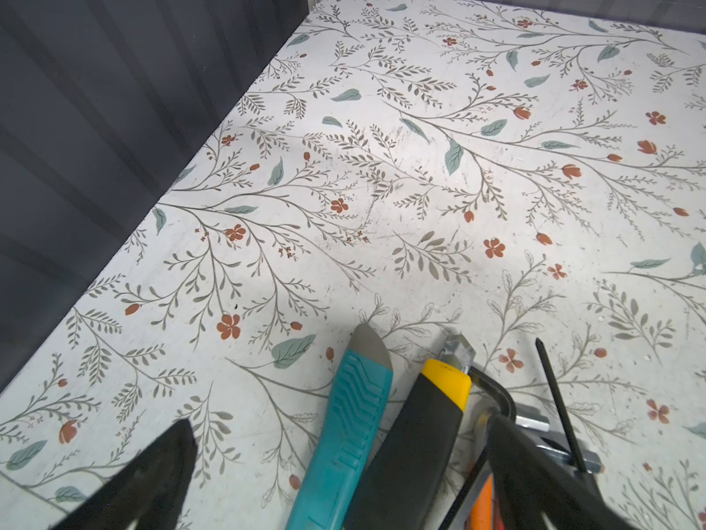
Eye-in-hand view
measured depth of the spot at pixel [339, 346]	208 mm
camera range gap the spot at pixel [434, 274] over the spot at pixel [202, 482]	54 mm
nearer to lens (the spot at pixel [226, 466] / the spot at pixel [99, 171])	the spot at pixel [226, 466]
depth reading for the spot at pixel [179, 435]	84 mm
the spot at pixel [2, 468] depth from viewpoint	179 mm
